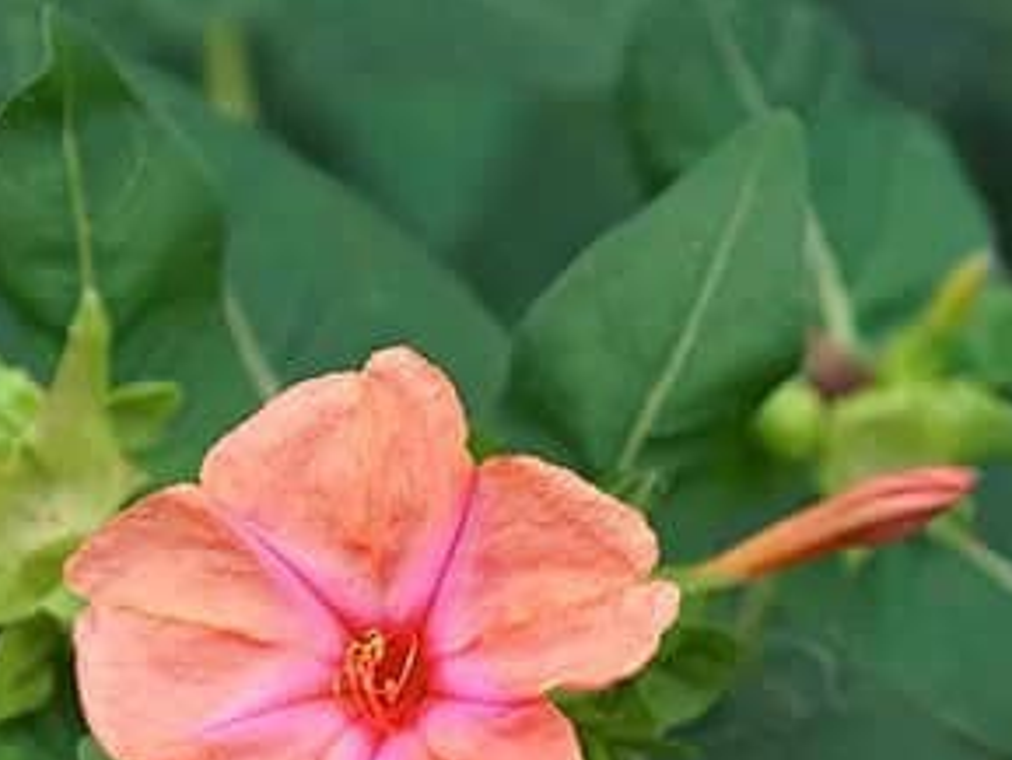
Depth of point (747, 302) from the viewer? Reply in plain English.
=> That's 33.0cm.
Depth reading at the orange flower at (355, 663)? Reply in plain English.
=> Roughly 30.6cm from the viewpoint.
camera to the flower petal at (187, 628) distance pls
Reply in plain English.
=> 30.2cm or so.
how far is the orange flower at (355, 663) from point (940, 646) in real life
Reply in plain English.
=> About 6.1cm, straight-line.
How far would I have to move to get from the flower petal at (187, 628) to point (47, 183) in a straight line? Reply in plain English.
=> Around 4.0cm, point to point.
is point (295, 285) further away than 20cm from cam
Yes or no?
=> Yes
Is point (47, 183) less than 50cm from the camera? Yes or no?
=> Yes
